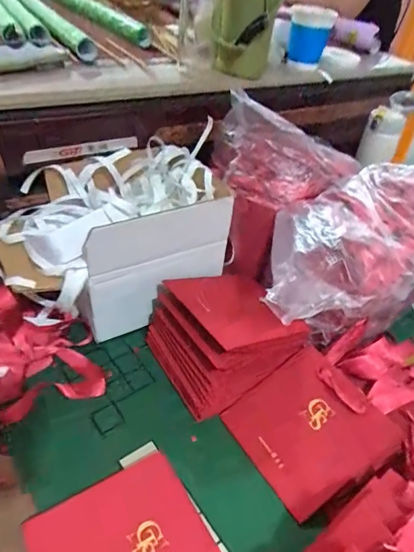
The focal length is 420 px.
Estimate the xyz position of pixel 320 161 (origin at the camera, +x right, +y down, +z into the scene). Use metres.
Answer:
(0.153, -0.153, 0.560)

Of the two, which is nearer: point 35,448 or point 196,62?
point 35,448

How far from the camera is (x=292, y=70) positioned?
673 millimetres

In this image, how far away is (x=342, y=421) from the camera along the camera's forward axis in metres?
0.437

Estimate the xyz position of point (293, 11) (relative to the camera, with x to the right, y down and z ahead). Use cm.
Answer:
(13.7, -41.6, 67.1)

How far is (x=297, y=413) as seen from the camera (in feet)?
1.493

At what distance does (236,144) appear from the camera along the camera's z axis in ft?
1.838

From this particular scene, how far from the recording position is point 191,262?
55.7cm

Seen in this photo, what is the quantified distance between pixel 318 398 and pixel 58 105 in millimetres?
449

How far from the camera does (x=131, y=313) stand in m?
0.582

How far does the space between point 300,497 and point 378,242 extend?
28.5 cm

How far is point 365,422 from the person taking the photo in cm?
42.9

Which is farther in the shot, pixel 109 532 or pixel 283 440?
pixel 283 440

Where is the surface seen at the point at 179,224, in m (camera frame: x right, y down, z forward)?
(-0.031, -0.058, 0.480)

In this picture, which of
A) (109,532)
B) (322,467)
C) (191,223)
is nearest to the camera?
(109,532)

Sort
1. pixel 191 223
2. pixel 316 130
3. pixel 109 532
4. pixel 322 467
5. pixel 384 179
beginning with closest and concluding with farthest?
pixel 109 532 < pixel 322 467 < pixel 191 223 < pixel 384 179 < pixel 316 130

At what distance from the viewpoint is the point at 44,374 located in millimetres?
500

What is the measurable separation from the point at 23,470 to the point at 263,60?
2.047 feet

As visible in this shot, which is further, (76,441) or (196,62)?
(196,62)

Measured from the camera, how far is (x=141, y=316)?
598mm

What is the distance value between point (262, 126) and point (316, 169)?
3.65 inches

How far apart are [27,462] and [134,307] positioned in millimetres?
228

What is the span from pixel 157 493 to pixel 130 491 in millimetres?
26
